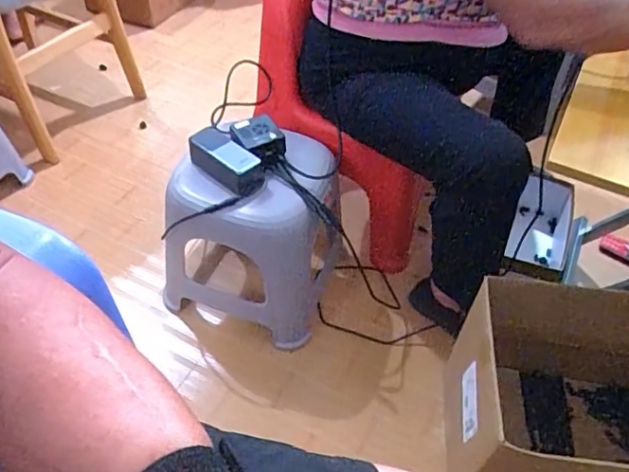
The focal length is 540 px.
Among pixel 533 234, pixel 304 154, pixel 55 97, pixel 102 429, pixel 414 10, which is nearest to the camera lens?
pixel 102 429

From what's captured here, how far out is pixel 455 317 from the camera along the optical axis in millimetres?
1079

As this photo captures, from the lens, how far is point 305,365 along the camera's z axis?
3.491 feet

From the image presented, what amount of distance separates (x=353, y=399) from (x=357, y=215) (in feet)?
1.45

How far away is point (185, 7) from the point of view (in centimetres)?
220.2

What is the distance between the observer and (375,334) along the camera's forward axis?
1.10m

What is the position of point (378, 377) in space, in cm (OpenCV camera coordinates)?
(12.2, 27.0, 103.7)

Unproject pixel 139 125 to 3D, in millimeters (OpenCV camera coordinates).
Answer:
(-530, -334, 1646)

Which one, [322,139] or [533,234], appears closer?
[322,139]

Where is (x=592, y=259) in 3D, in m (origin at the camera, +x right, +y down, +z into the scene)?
(0.647, 0.054, 1.265)

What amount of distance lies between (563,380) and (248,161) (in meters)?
0.69

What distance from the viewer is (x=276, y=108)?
4.068ft

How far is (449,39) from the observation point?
0.94 metres

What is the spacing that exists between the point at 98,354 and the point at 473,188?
0.91 metres

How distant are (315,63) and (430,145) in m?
0.30

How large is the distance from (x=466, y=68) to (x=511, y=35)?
0.313ft

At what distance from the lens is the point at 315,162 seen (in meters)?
1.06

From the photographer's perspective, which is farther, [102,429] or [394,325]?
[394,325]

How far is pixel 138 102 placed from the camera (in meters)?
1.74

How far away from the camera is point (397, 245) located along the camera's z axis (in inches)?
49.39

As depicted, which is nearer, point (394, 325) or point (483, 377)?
point (483, 377)

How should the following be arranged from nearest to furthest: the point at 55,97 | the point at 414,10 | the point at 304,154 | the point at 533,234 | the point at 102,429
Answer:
1. the point at 102,429
2. the point at 414,10
3. the point at 304,154
4. the point at 533,234
5. the point at 55,97

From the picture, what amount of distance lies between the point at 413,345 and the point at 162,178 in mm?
790
